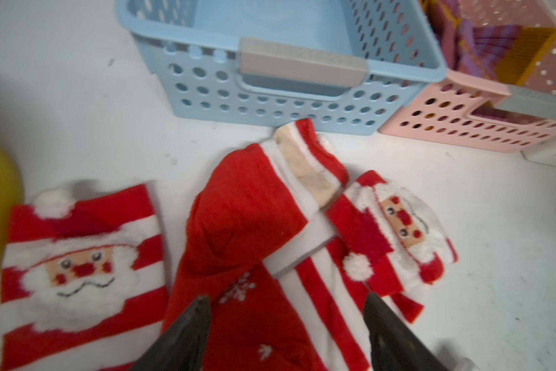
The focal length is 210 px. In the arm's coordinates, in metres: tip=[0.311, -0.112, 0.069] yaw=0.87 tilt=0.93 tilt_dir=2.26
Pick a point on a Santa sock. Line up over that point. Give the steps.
Santa sock: pixel (84, 298)
Spot straight below the gripper: (266, 299)
Error right in the picture ≈ -0.108 m
Error up in the picture ≈ 0.002 m
Picture right, in the arm's axes = (cos(yaw), sin(yaw)) = (cos(0.87), sin(0.87)) = (0.645, 0.764)
Picture up, in the arm's axes = (-sin(yaw), cos(yaw)) = (-0.764, 0.645)
Move = error right * picture right + error up * picture up = -0.108 * (0.645, 0.764) + 0.002 * (-0.764, 0.645) = (-0.071, -0.081) m
Goal = tip + move = (0.311, -0.112) + (-0.071, -0.081) = (0.240, -0.193) m
Distance to move = sqrt((-0.071)^2 + (-0.081)^2) = 0.108 m
Already lined up (within 0.02 m)? 0.108 >= 0.02, so no
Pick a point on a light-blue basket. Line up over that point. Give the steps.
Light-blue basket: pixel (190, 35)
Spot straight below the gripper: (266, 299)
Error right in the picture ≈ -0.057 m
Error up in the picture ≈ 0.121 m
Picture right, in the arm's axes = (cos(yaw), sin(yaw)) = (cos(0.87), sin(0.87)) = (0.645, 0.764)
Picture up, in the arm's axes = (-sin(yaw), cos(yaw)) = (-0.764, 0.645)
Move = error right * picture right + error up * picture up = -0.057 * (0.645, 0.764) + 0.121 * (-0.764, 0.645) = (-0.129, 0.034) m
Goal = tip + move = (0.311, -0.112) + (-0.129, 0.034) = (0.182, -0.078) m
Distance to move = sqrt((-0.129)^2 + 0.034^2) = 0.133 m
Already lined up (within 0.02 m)? 0.133 >= 0.02, so no
